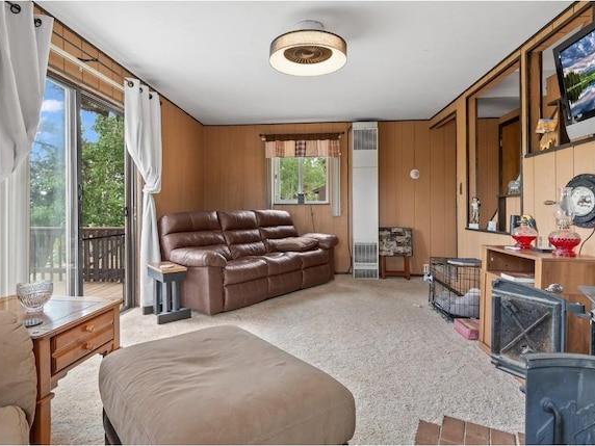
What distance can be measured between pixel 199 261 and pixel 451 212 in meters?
3.98

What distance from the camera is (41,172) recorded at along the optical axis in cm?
236

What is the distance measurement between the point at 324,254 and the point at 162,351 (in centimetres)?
353

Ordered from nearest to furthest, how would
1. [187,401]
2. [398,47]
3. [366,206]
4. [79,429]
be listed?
1. [187,401]
2. [79,429]
3. [398,47]
4. [366,206]

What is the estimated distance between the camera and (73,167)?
270cm

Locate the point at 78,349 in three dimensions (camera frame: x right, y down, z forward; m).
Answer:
(-0.95, 0.55, 1.43)

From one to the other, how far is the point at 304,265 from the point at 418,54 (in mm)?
2677

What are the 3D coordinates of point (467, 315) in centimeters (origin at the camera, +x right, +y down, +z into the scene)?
(157, 85, 316)

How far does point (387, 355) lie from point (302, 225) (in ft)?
11.0

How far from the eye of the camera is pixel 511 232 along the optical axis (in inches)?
110

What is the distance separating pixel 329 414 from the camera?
43.2 inches

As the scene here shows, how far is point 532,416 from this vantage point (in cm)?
111

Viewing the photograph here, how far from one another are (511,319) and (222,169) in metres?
4.62

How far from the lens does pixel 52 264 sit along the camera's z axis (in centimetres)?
251

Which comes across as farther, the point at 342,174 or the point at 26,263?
the point at 342,174

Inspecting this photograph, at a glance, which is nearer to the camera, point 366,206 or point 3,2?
point 3,2

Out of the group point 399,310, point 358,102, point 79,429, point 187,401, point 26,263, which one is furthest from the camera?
point 358,102

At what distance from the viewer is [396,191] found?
5445 mm

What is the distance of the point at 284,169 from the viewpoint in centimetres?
562

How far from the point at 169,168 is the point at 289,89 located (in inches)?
71.4

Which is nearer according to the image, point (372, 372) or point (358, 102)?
point (372, 372)

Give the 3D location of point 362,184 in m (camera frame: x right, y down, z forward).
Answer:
(1.00, -0.60, 5.24)

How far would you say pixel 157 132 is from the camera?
3615 millimetres
